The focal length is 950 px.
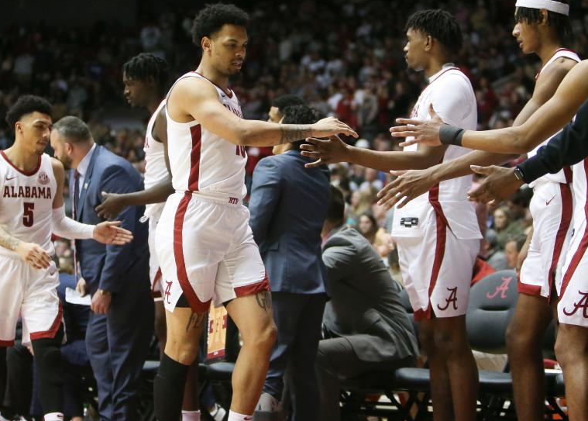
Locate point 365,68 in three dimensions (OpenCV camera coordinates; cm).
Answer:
(144, -286, 1919)

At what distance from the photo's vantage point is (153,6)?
27326mm

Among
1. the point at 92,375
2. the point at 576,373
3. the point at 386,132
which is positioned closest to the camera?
the point at 576,373

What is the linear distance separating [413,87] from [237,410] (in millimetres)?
13220

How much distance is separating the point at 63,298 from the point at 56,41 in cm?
1944

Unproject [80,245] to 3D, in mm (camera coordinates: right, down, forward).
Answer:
(-1488, 244, 6637)

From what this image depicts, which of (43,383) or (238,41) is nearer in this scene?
(238,41)

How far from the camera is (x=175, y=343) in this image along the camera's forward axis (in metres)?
4.57

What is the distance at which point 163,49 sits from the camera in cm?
2464

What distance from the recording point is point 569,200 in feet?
14.8

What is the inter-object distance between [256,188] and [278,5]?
20.6 meters

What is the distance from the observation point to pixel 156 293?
6.19m

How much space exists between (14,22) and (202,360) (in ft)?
70.8

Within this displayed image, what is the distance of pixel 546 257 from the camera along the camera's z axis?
14.7 ft

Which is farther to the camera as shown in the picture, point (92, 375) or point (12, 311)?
point (92, 375)

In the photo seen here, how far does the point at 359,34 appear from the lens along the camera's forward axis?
21.2m

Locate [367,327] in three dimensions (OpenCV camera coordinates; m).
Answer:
(0.45, 0.71, 5.74)

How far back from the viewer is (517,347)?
454cm

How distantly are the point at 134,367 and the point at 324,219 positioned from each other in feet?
5.52

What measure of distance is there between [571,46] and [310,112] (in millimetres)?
10353

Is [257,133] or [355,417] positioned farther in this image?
[355,417]

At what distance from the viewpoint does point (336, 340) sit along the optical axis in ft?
18.4

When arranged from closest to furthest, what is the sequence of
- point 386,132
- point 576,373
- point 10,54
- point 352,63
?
point 576,373, point 386,132, point 352,63, point 10,54
